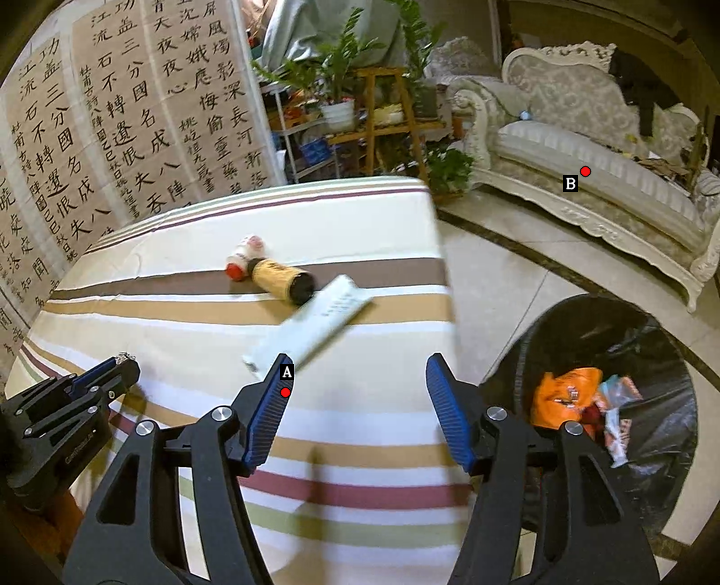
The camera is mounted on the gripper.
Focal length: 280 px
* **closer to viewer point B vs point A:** Point A
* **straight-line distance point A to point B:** 143 centimetres
